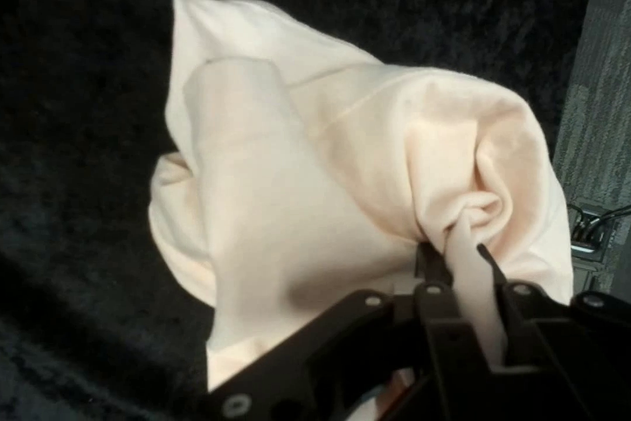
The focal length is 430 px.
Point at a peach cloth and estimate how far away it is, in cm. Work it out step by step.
Position in the image: (352, 156)
Edge pixels: (152, 197), (549, 162)
Apparent span = √((549 − 152)² + (197 − 162)²) = 399 px
Real span ≈ 15.8 cm
Depth = focal length × real span ÷ apparent span = 430 × 15.8 ÷ 399 = 17.0 cm
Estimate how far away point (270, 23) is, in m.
0.167
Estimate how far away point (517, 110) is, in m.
0.159
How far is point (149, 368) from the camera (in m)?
0.200
